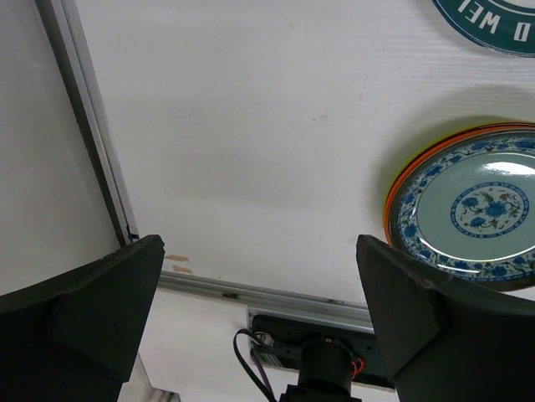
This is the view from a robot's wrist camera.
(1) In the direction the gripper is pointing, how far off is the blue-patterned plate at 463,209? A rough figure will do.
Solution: 8 cm
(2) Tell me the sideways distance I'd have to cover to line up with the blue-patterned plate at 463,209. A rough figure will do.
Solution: 16 cm to the right
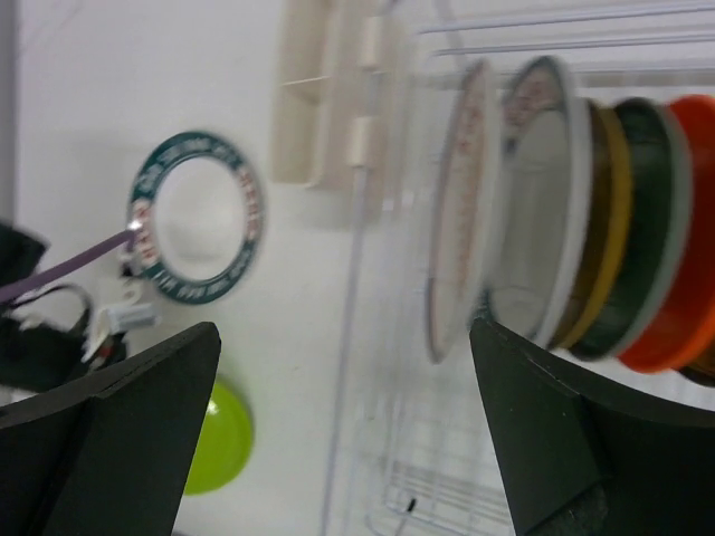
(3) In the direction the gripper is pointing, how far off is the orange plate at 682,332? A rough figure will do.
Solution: 3 cm
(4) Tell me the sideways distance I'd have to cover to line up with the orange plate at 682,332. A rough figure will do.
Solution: 16 cm to the right
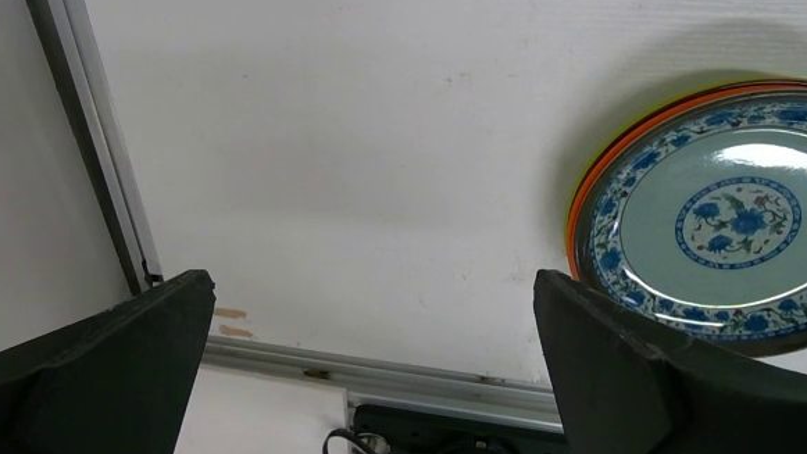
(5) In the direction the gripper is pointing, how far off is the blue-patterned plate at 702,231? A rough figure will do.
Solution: 8 cm
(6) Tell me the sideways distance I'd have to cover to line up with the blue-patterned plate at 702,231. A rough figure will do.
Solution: 16 cm to the right
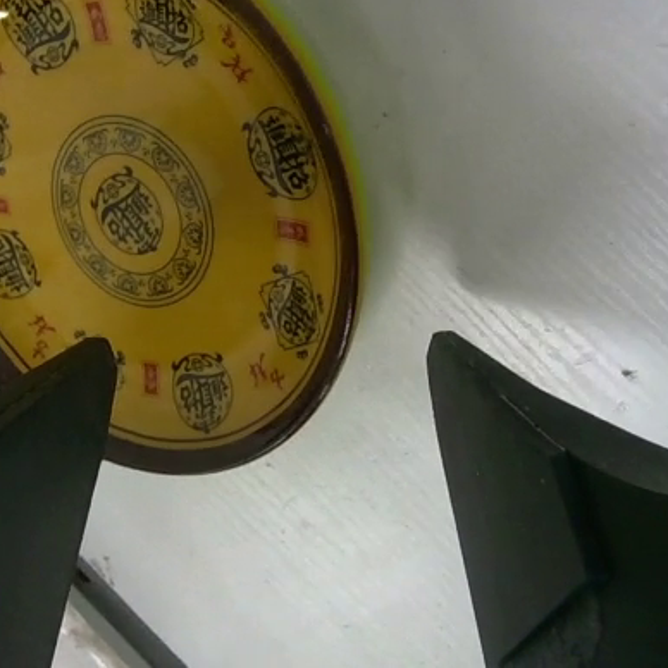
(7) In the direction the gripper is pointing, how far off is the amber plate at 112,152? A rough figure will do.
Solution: 6 cm
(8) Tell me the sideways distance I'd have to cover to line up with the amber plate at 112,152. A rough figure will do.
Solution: 4 cm to the left
